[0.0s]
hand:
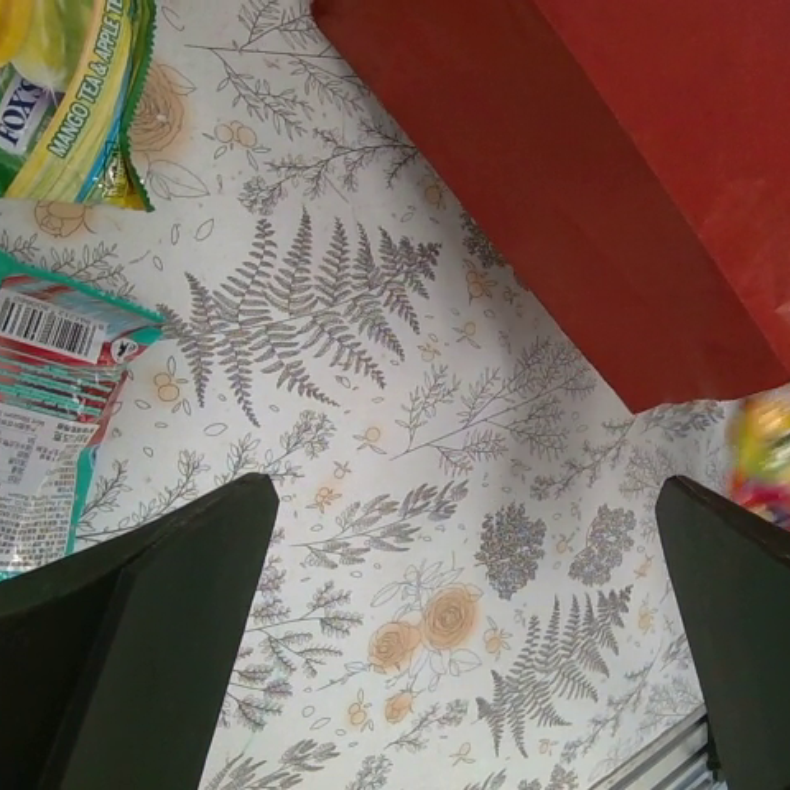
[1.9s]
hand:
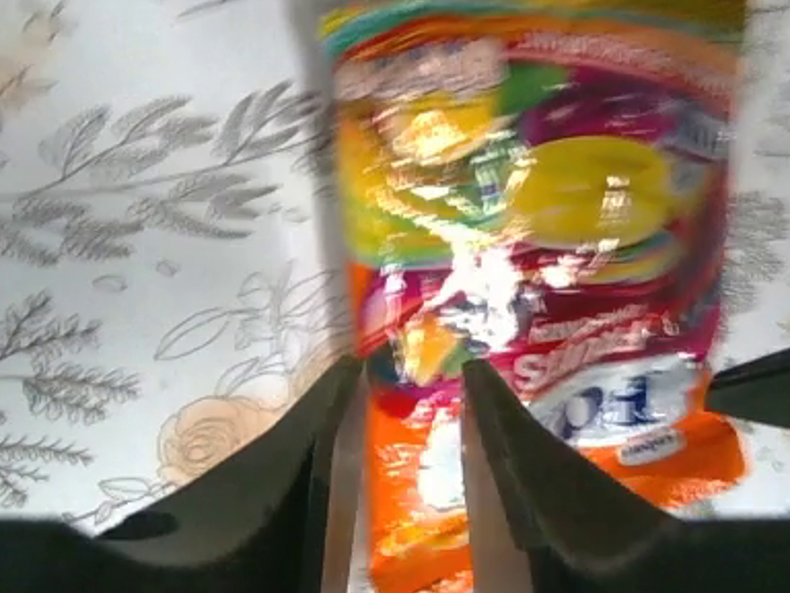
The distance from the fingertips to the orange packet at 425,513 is 89 mm.
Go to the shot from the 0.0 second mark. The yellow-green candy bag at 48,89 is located 215 mm from the end effector's fingertips.
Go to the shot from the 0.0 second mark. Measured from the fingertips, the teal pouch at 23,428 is 184 mm away.
